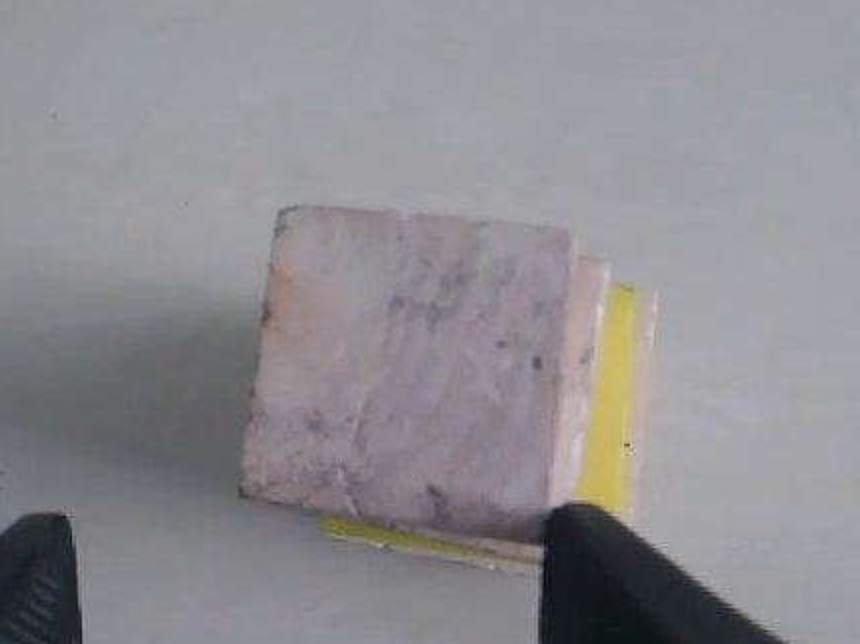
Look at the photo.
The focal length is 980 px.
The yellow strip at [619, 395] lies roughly eleven centimetres from the fingertips.
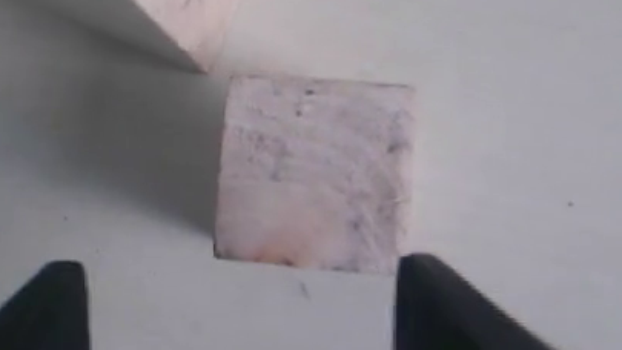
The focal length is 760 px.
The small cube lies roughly four centimetres from the fingertips.
